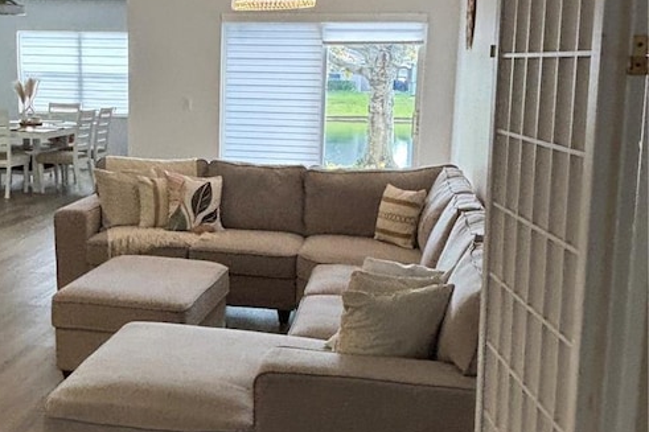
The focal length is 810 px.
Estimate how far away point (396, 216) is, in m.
4.664
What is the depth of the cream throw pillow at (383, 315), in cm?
247.1
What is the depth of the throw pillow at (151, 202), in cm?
481.6
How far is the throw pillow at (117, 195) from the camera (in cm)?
480.5
